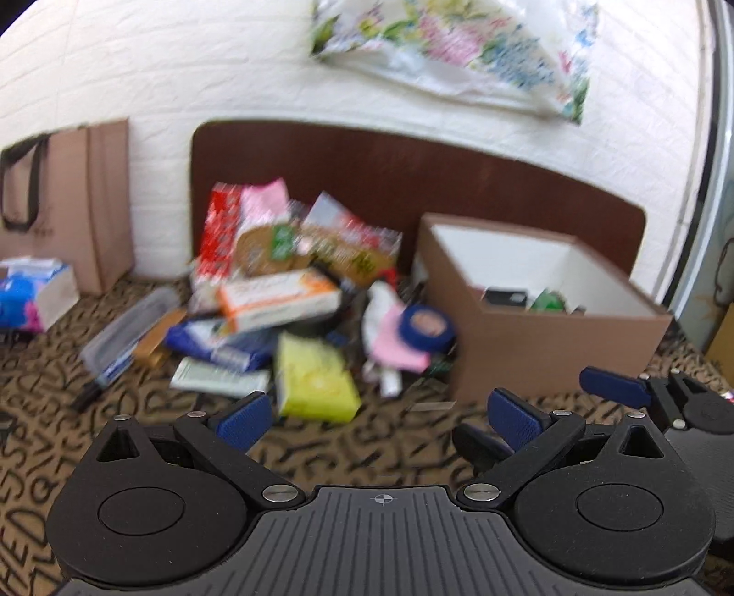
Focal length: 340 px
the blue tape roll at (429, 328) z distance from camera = 34 cm.
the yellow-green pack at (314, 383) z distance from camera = 30 cm.
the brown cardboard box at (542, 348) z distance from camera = 32 cm.
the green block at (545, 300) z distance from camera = 42 cm.
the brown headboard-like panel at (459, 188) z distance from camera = 50 cm.
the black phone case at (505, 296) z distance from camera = 50 cm.
